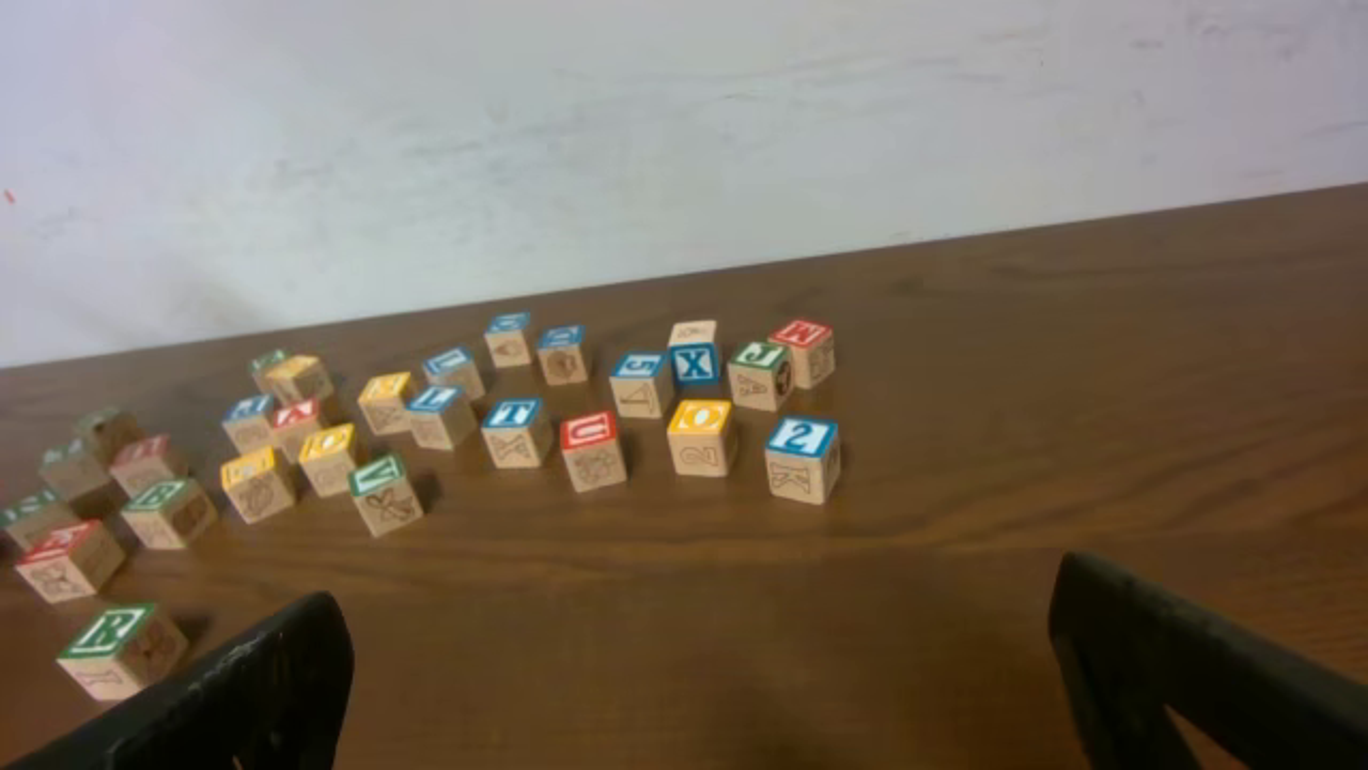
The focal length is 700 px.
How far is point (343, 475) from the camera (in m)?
0.424
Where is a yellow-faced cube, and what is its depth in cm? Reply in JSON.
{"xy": [700, 435], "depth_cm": 36.7}
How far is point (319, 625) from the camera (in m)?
0.088
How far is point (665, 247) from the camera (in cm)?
61.3
